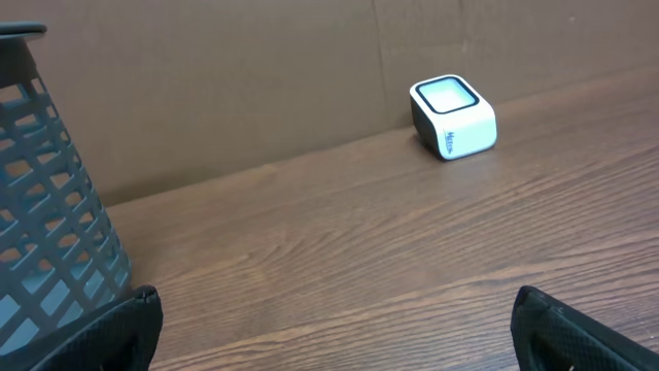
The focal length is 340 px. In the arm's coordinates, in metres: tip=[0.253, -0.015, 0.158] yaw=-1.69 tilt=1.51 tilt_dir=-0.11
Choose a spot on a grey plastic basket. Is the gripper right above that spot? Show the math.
Grey plastic basket: at (41, 206)
Spot straight below the gripper: below the picture
Offset right in the picture ~ -0.229 m
Offset up in the picture ~ 0.146 m
Picture right, in the arm's axes = (cos(yaw), sin(yaw)) = (cos(-1.69), sin(-1.69)) = (-0.119, -0.993)
Picture up, in the arm's axes = (-sin(yaw), cos(yaw)) = (0.993, -0.119)
Move = offset right * picture right + offset up * picture up = -0.229 * (-0.119, -0.993) + 0.146 * (0.993, -0.119) = (0.172, 0.210) m
New position = tip + move = (0.253, -0.015) + (0.172, 0.210) = (0.425, 0.195) m
Distance to move = sqrt(0.172**2 + 0.210**2) = 0.271 m
Lined up (within 0.02 m)? 0.271 >= 0.02, so no
